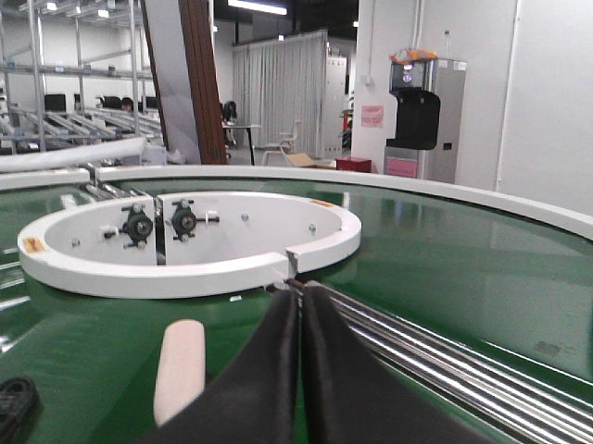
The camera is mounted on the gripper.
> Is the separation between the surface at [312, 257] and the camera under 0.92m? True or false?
true
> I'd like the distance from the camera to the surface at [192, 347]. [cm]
around 41.1cm
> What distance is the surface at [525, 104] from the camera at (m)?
around 3.286m
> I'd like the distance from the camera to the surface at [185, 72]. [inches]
around 80.5in
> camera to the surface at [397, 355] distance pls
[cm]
around 50.9cm
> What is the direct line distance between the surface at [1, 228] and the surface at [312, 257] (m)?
around 0.678m
